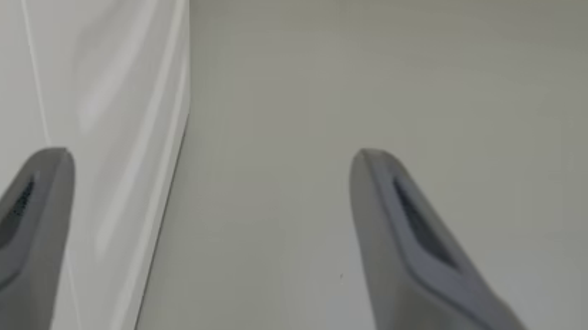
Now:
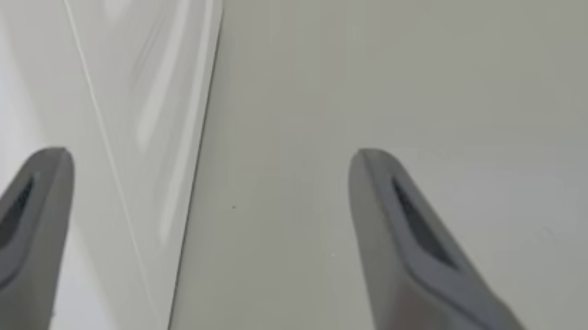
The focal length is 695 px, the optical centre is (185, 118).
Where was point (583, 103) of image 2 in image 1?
[527, 231]
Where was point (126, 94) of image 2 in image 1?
[89, 201]
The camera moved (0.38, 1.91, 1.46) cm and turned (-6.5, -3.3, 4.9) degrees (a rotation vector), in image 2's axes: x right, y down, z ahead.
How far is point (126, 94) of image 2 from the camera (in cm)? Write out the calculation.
Same point in image 1: (89, 201)
Lens distortion: small
Without the rotation = (89, 201) rotated by (6.5, 3.3, -4.9) degrees = (134, 128)
Shift in y = 128 - 94 = 34 px
Pixels from centre = 128 - 118 = 10 px
Depth = (focal length * move down - pixels from centre * move ahead) / shift = (695 * 1.91 - 10 * 1.46) / 34 = (1327.45 - 14.6) / 34 = 1312.85 / 34 = 38.6 cm
